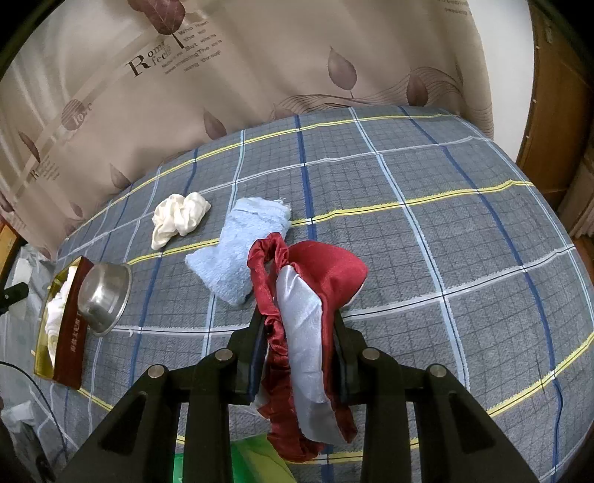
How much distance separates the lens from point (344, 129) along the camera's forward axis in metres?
0.339

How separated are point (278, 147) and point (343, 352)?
35.0 cm

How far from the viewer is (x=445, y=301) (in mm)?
154

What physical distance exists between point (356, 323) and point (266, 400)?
0.333 feet

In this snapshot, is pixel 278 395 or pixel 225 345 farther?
pixel 225 345

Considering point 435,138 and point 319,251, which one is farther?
point 435,138

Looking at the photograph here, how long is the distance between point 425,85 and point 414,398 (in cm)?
52.2

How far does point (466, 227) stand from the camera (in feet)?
0.602

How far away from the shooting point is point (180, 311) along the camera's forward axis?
0.216m

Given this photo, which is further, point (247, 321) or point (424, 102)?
point (424, 102)

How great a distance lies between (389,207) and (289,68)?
12.34 inches

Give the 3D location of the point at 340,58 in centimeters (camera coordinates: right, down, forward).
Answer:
(8.0, -34.8, 29.6)

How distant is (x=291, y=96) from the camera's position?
0.359 m

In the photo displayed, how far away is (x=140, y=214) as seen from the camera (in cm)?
37.5

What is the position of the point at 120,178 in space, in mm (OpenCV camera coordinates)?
(-438, -185, 424)

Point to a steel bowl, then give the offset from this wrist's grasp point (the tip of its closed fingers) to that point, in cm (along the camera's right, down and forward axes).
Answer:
(105, 297), offset (-26.1, 2.5, 9.9)

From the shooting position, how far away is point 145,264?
278mm

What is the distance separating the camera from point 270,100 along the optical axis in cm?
36.0
